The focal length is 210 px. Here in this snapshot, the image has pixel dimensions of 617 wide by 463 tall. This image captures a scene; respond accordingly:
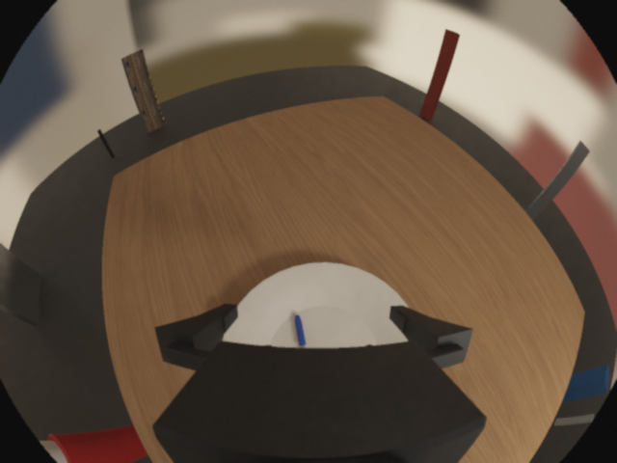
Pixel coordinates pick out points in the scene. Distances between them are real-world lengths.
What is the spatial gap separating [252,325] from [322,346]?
0.076m

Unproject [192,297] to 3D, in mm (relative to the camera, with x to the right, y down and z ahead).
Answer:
(-141, 80, 222)

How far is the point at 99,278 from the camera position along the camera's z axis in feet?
3.324

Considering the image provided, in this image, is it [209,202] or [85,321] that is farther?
[85,321]

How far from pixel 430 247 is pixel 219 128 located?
502 mm

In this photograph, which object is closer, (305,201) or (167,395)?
(167,395)

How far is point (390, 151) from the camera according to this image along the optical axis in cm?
40.3

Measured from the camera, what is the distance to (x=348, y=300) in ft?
0.735

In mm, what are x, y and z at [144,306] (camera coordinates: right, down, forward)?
(-215, 98, 207)

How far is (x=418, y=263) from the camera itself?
0.260 m

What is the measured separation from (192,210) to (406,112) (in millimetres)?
649

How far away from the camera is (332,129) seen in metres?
0.438

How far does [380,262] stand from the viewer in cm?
26.0

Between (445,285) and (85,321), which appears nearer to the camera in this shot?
(445,285)

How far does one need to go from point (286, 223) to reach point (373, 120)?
1.300 feet

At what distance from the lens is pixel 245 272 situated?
24.6 cm

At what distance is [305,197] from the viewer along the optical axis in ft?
1.040

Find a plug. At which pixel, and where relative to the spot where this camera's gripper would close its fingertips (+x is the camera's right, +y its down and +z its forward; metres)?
(300, 331), offset (-0.012, 0.051, 0.077)
